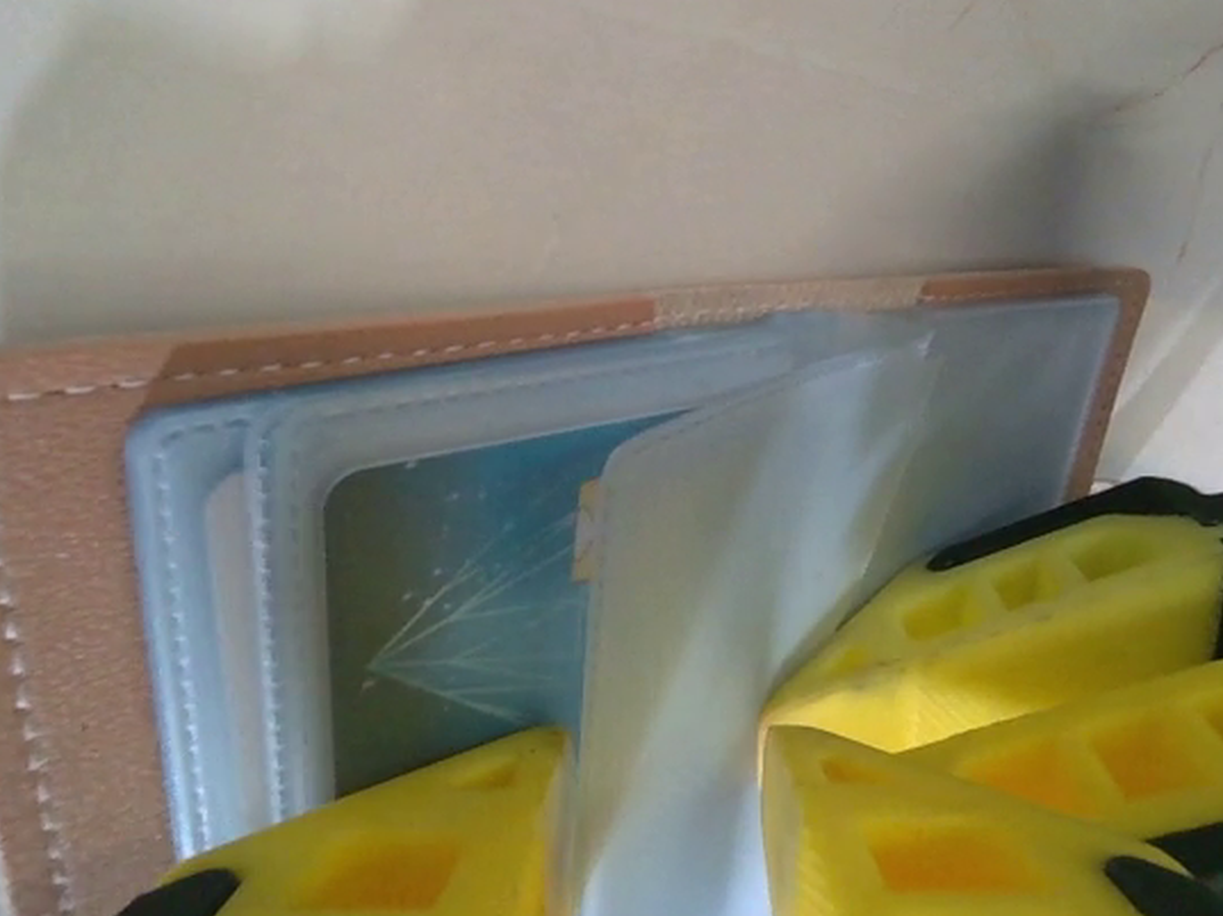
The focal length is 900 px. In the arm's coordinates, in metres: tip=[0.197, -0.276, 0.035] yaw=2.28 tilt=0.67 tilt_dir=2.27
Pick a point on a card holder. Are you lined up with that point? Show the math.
Card holder: pixel (62, 554)
Spot straight below the gripper: (624, 729)
Offset right in the picture ~ -0.043 m
Offset up in the picture ~ 0.037 m
Picture right, in the arm's axes = (cos(yaw), sin(yaw)) = (cos(2.28), sin(2.28)) = (-0.651, 0.759)
Picture up, in the arm's axes = (-sin(yaw), cos(yaw)) = (-0.759, -0.651)
Move = offset right * picture right + offset up * picture up = -0.043 * (-0.651, 0.759) + 0.037 * (-0.759, -0.651) = (0.000, -0.057) m
Goal = tip + move = (0.197, -0.276) + (0.000, -0.057) = (0.197, -0.333) m
Length of the move = sqrt(0.000**2 + (-0.057)**2) = 0.057 m
Lined up (within 0.02 m)? 0.057 >= 0.02, so no
